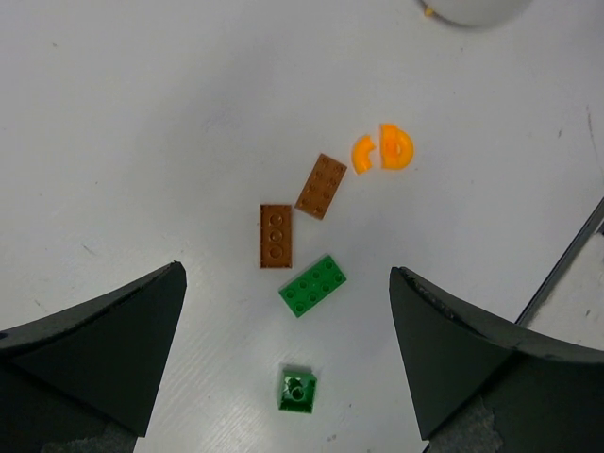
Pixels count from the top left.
Question: How far back from the lens is the green plate at column 311, row 286? Report lengths in centimetres.
Answer: 37

Question: Can you tell how far the surface at column 421, row 231 is from the camera? Report lengths in centimetres.
Answer: 40

Question: Depth to the surface at column 36, row 400, please. Report lengths in centimetres.
Answer: 7

Question: From where this photo was taken, how far away is the small green brick at column 297, row 389? Report lengths in centimetres.
Answer: 35

Question: Can you estimate how far the green plate at column 311, row 286 is from the small green brick at column 297, row 389? Report lengths in centimetres.
Answer: 10

Question: Could you check which is nearer to the camera, the surface at column 478, row 336 or the surface at column 321, row 273?
Answer: surface at column 478, row 336

Question: does the surface at column 270, row 43 exceed 20 cm in distance from the camera
Yes or no?
Answer: yes

